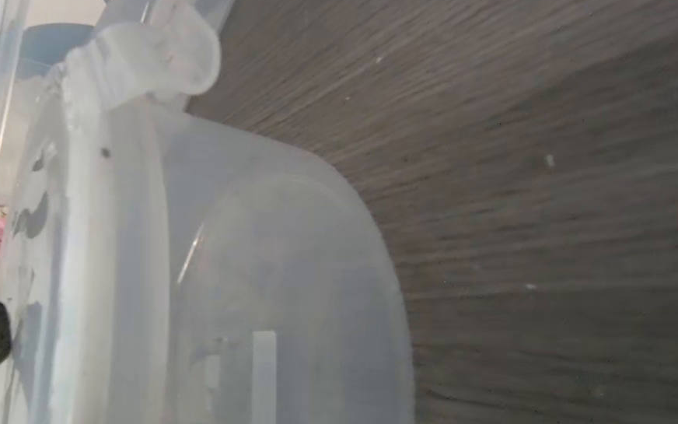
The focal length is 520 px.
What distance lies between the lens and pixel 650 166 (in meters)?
0.107

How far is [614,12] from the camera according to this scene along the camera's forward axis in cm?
11.4

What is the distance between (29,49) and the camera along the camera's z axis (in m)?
0.207

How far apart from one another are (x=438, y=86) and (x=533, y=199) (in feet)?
0.126

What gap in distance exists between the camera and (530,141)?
124 millimetres

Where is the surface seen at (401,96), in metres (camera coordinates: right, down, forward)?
(0.015, -0.030, 0.155)

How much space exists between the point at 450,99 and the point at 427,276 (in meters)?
0.041

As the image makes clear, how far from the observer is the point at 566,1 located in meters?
0.122

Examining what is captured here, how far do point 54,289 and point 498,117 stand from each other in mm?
100

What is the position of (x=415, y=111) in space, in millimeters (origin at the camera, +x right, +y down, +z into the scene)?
(18, -25, 149)

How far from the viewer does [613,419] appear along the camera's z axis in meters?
0.105

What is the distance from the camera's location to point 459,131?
0.138m

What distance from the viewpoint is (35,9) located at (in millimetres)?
198

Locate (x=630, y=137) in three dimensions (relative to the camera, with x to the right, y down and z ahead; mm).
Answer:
(48, -12, 110)

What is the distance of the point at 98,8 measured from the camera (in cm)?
21.4
